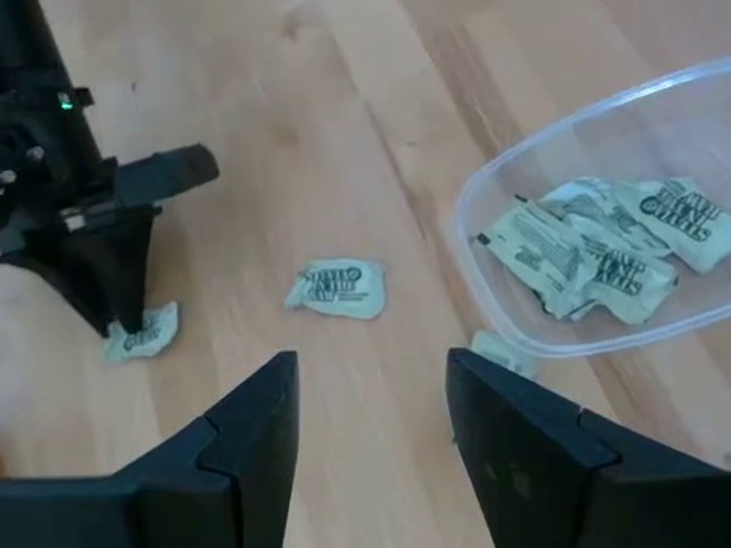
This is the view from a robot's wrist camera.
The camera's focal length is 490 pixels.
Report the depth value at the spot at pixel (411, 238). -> 10.9 inches
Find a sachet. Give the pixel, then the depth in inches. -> (140, 335), 11.9 inches
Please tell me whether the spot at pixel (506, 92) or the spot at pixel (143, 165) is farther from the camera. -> The spot at pixel (506, 92)
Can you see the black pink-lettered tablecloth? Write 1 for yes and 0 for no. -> 0
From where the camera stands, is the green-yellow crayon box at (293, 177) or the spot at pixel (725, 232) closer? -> Not visible
